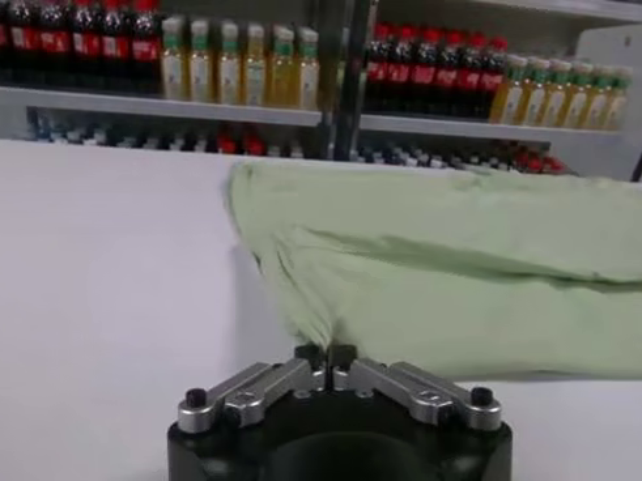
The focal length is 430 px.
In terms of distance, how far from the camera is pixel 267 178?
448 mm

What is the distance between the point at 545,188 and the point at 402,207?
230 millimetres

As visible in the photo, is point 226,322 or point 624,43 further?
point 624,43

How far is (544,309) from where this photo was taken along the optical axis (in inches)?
12.25

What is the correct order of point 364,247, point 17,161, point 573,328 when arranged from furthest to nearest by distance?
point 17,161
point 364,247
point 573,328

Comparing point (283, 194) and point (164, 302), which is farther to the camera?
point (283, 194)

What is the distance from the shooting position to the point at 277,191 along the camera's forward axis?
42.9 centimetres

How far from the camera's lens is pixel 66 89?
1072 millimetres

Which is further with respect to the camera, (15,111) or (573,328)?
(15,111)

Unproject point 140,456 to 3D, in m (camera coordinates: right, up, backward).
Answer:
(-0.076, -0.091, -0.175)

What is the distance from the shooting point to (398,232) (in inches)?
15.02

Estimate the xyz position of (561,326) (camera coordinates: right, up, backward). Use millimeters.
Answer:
(162, -58, -297)

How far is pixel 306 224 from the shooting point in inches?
14.75

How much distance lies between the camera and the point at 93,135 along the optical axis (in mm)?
1210

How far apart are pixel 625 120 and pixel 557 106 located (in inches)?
9.98

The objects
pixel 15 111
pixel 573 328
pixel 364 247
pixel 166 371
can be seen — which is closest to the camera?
pixel 166 371

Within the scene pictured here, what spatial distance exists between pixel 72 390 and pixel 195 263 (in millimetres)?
123

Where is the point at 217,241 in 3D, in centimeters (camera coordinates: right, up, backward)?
(-8.1, -0.1, -33.5)

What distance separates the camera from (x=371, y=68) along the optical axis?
120.4 centimetres

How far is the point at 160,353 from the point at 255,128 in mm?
1251

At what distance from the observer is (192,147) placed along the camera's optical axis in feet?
4.203

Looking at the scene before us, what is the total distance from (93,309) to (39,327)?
0.029 m

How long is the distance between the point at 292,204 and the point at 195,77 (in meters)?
0.876
